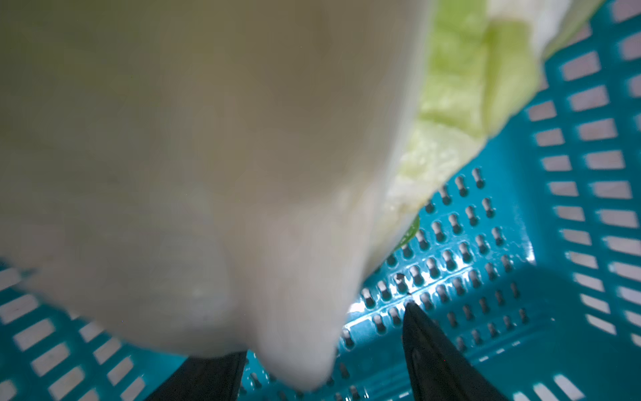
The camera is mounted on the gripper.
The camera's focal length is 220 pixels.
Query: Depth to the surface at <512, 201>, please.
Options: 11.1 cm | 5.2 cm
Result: 11.1 cm
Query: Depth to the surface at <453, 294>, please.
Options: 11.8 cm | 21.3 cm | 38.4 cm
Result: 11.8 cm
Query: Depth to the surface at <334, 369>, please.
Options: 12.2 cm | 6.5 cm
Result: 12.2 cm
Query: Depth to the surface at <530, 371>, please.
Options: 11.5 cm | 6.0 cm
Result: 11.5 cm
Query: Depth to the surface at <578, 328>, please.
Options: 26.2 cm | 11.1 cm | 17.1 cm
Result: 11.1 cm
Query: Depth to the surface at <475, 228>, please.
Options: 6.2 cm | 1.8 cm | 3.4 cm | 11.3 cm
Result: 11.3 cm
